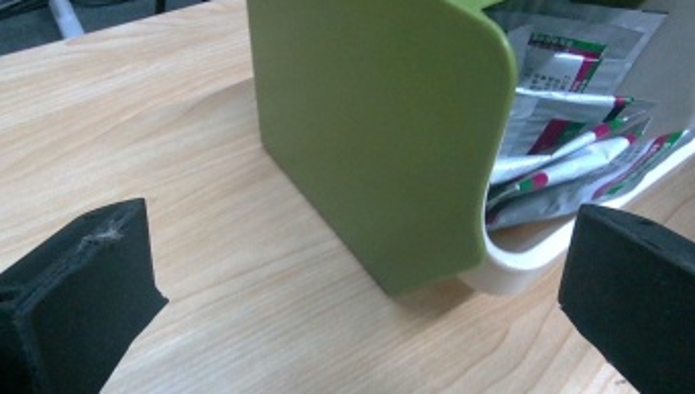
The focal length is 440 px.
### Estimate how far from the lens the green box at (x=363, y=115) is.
15.5 cm.

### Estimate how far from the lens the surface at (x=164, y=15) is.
35.4 cm.

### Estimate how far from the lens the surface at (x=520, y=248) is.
15.2 cm.

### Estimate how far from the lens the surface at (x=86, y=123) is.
26.1 cm.

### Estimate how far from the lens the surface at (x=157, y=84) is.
29.2 cm.

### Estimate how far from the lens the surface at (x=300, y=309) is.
19.1 cm.

